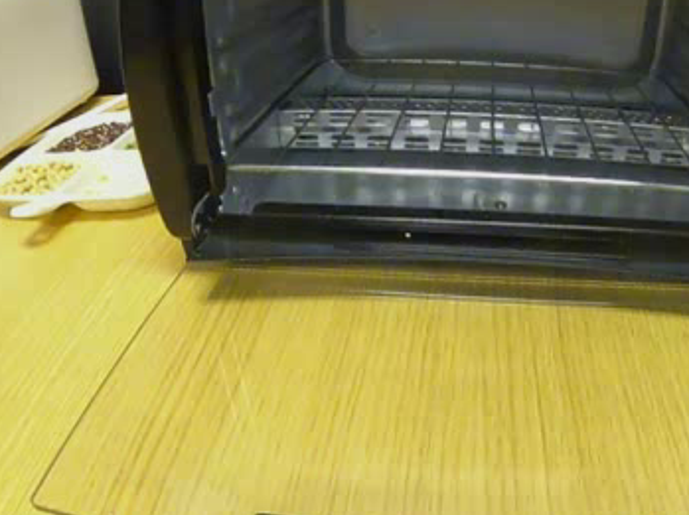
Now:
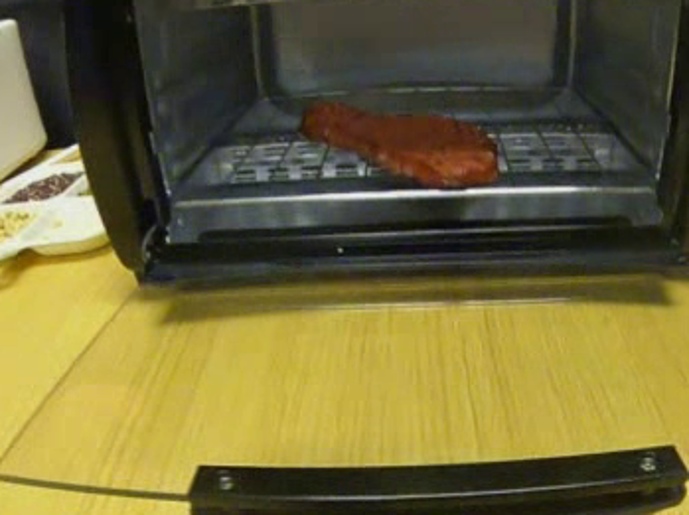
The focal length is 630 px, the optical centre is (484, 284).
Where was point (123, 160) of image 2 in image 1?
[177, 122]
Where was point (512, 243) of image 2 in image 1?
[590, 243]
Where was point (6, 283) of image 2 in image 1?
[44, 238]
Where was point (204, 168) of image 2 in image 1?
[263, 131]
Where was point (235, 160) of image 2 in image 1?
[298, 124]
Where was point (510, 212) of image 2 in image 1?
[589, 206]
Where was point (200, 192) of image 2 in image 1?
[257, 155]
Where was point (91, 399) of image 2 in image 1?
[125, 381]
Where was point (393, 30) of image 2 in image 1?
out of view
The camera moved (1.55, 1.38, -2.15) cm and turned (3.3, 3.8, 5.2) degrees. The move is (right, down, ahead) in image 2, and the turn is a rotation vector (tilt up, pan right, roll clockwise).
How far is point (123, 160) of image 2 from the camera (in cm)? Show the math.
Same point in image 1: (177, 122)
Lens distortion: too large to triangulate
Depth by eye ≈ 24.8 cm
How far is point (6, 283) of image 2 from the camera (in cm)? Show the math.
Same point in image 1: (44, 238)
Lens distortion: too large to triangulate
Depth by eye ≈ 30.5 cm
